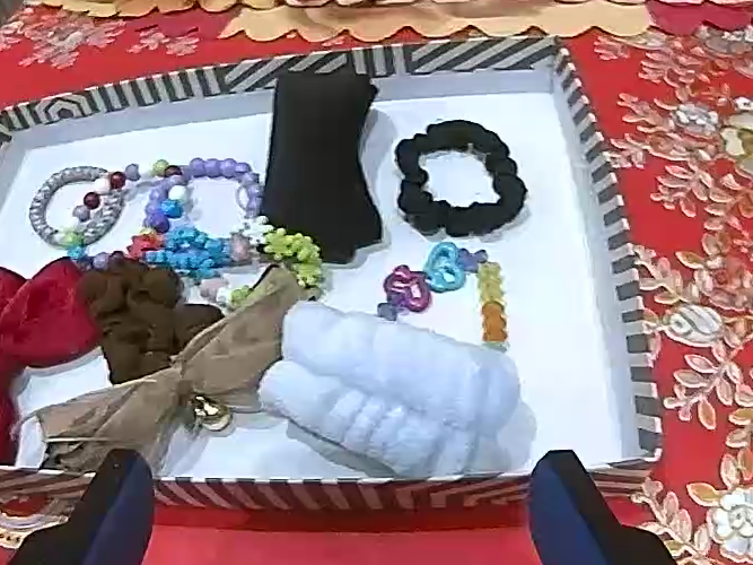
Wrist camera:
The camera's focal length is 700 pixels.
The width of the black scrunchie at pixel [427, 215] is 2 in.
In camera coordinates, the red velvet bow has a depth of 12 in.
